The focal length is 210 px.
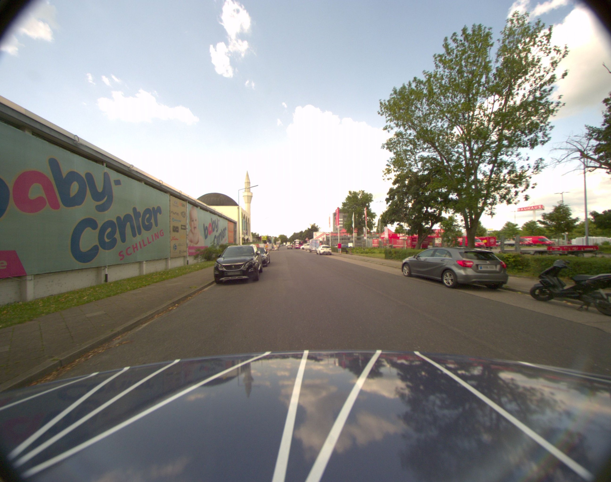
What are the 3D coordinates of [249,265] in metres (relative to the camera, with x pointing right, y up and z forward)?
(-2.40, -0.95, 9.05)

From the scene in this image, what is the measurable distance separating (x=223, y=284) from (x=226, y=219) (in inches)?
1381

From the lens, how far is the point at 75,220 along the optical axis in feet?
35.9

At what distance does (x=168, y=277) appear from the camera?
11.0 metres

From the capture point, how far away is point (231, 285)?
935 centimetres

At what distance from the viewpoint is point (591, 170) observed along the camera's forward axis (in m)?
14.0

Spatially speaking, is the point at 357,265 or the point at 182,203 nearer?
the point at 357,265

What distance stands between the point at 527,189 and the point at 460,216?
4783mm

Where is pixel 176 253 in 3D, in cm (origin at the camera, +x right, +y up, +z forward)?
(-1299, -104, 2135)

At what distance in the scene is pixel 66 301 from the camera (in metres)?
6.91

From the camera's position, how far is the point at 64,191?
34.2ft

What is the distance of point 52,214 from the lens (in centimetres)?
989

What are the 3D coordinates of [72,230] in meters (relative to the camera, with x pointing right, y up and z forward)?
(-11.78, 0.66, 10.77)

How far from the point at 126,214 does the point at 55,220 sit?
4696 mm

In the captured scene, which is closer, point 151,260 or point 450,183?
point 151,260

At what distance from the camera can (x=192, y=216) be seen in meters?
25.3

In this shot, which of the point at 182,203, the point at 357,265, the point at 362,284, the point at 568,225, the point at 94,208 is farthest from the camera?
the point at 568,225

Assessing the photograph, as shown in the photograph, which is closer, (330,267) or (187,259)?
(330,267)

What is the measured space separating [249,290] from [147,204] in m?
14.4

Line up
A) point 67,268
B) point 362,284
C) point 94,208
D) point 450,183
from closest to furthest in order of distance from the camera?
1. point 362,284
2. point 67,268
3. point 94,208
4. point 450,183

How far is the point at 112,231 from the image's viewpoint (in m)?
13.3

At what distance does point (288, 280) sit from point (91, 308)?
21.4 feet

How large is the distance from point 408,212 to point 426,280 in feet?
76.9
